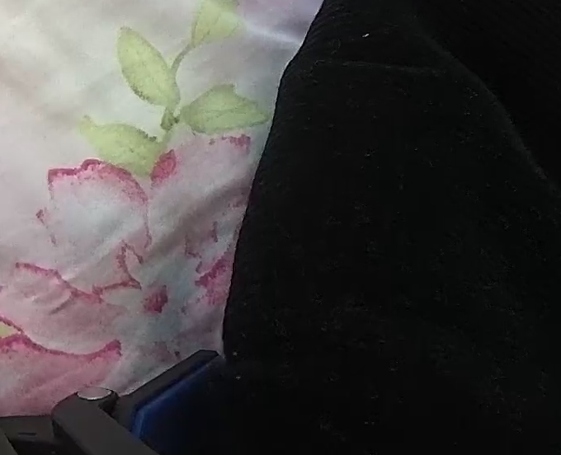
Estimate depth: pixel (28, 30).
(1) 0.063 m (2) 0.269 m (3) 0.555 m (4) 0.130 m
(4)
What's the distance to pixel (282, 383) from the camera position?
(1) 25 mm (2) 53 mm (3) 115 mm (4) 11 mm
(3)
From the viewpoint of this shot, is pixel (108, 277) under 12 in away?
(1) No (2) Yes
(2)
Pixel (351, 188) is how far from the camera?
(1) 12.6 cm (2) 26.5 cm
(1)
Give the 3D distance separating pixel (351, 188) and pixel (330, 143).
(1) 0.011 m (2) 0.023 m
(1)
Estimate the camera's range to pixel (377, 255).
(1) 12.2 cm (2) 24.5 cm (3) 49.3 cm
(1)
